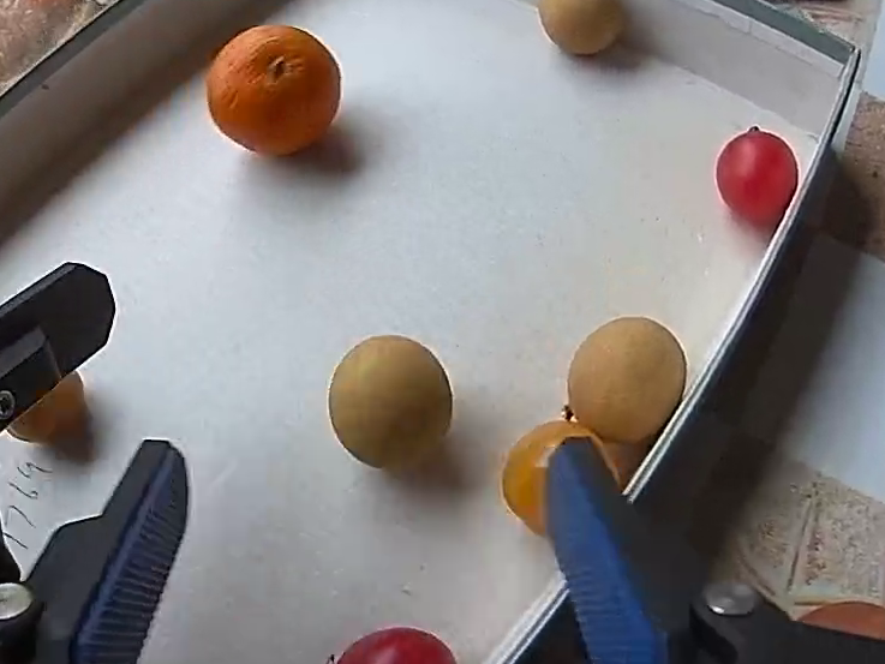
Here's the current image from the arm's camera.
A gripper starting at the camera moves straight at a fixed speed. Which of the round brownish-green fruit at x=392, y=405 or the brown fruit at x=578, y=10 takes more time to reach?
The brown fruit

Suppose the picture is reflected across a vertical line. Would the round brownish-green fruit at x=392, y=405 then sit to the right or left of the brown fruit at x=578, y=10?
Right

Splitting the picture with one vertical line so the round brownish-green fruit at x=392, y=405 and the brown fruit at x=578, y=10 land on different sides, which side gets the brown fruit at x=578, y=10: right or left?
Right

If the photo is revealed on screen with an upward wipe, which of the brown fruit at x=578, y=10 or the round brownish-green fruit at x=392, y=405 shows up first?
The round brownish-green fruit

